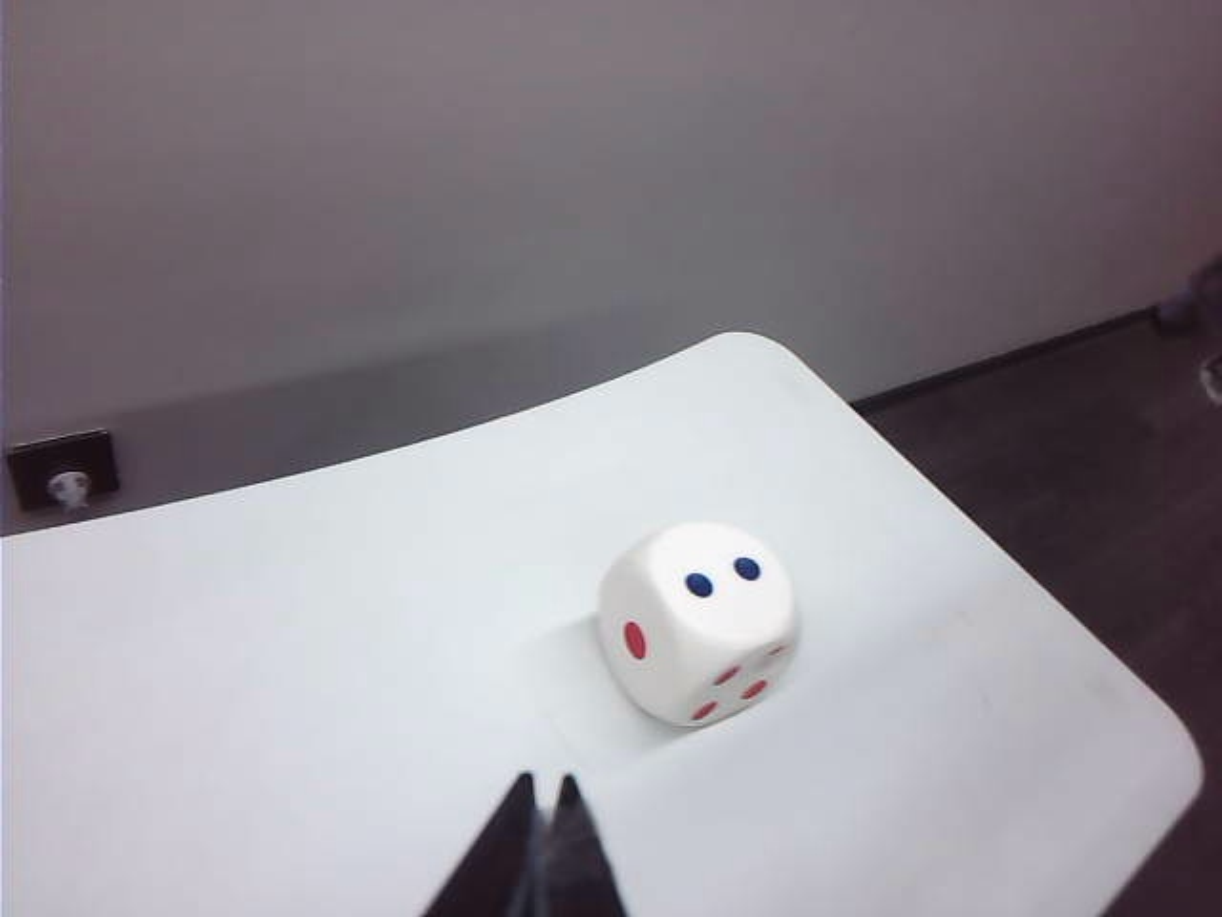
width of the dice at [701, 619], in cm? 10.8 cm wide.
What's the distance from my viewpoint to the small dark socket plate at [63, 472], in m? I'd estimate 0.865 m.
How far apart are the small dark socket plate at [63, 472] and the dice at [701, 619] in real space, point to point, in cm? Looks like 74.5 cm.
